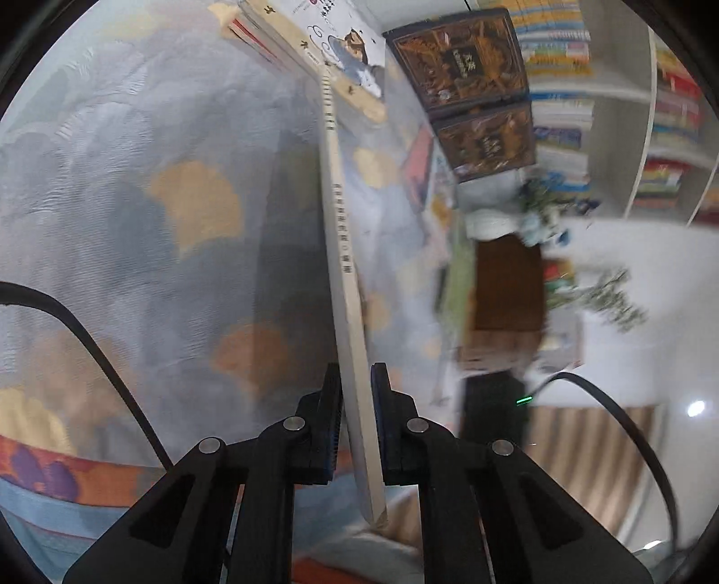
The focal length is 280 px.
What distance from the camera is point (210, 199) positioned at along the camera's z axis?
0.387ft

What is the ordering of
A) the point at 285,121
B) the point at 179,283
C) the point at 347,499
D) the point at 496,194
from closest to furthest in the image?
1. the point at 179,283
2. the point at 285,121
3. the point at 347,499
4. the point at 496,194

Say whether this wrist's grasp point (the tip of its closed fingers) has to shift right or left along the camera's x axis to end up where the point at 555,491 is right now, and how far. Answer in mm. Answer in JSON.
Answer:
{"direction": "right", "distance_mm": 52}

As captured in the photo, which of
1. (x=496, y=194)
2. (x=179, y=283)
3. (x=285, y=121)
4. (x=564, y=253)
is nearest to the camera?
(x=179, y=283)

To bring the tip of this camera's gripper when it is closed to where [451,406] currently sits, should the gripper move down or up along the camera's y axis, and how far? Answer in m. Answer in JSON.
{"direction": "down", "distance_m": 0.198}

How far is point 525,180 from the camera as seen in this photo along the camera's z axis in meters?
0.632

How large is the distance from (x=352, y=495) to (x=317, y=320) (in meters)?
0.191

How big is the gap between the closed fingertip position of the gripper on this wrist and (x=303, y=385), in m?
0.063

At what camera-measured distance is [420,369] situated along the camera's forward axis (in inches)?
14.63

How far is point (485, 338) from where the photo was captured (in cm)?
82.2

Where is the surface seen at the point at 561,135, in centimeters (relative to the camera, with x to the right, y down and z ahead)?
(53.6, -43.1, 46.9)

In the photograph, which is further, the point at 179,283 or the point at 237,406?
the point at 237,406

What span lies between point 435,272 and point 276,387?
0.326m

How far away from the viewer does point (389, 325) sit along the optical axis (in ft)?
0.938

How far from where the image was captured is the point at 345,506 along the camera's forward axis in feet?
0.718

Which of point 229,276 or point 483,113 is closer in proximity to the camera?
point 229,276

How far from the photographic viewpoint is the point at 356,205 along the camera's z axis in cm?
22.9

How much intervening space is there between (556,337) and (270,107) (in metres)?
1.167

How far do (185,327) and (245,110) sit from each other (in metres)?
0.128

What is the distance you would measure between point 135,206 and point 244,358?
9.6cm

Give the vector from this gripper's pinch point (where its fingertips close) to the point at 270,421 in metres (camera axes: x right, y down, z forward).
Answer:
(-0.052, 0.039, 0.021)

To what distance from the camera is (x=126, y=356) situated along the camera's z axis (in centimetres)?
8.3

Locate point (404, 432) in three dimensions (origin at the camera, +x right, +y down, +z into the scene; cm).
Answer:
(1.5, 4.1, 7.8)

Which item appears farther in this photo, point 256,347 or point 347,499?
point 347,499

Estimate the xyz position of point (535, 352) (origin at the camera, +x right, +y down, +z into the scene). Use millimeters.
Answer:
(665, 194, 851)

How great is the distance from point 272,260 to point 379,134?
0.211 m

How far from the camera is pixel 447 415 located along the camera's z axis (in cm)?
52.4
